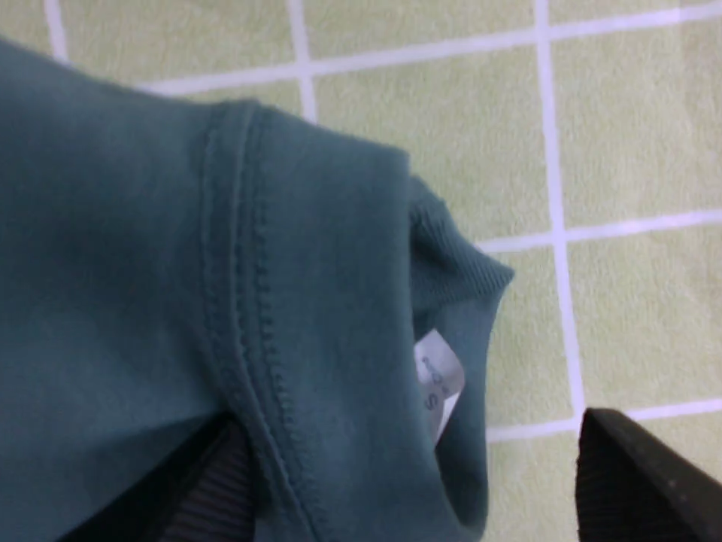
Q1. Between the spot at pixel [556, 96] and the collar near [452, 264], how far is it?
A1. 4.2 cm

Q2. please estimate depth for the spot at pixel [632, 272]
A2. 14.4 cm

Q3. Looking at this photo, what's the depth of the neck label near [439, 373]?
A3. 13.8 cm

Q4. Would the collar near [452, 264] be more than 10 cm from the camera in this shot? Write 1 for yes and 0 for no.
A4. 1

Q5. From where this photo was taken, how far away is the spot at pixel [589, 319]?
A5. 14.5 cm

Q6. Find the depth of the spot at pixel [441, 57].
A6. 14.0 cm

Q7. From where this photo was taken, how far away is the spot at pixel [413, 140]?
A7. 14.2 cm

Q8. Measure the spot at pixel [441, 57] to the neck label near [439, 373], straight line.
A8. 6.5 cm

